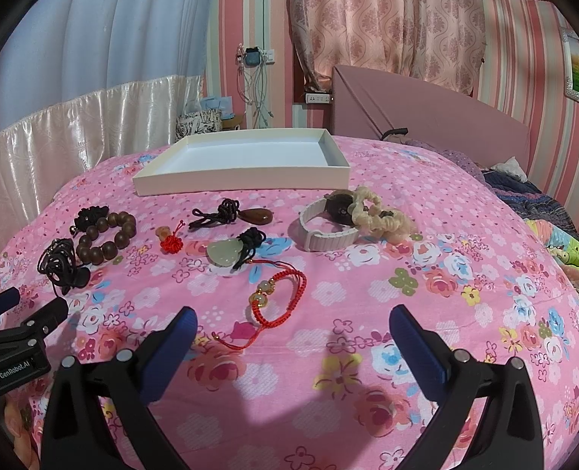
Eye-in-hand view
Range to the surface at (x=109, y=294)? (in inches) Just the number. 6.5
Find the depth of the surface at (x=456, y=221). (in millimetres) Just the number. 253
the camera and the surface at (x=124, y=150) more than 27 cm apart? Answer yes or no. Yes.
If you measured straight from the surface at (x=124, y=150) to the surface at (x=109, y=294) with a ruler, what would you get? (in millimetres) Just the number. 740
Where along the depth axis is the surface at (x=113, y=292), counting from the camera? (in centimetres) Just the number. 16.7
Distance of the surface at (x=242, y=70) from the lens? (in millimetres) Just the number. 1119
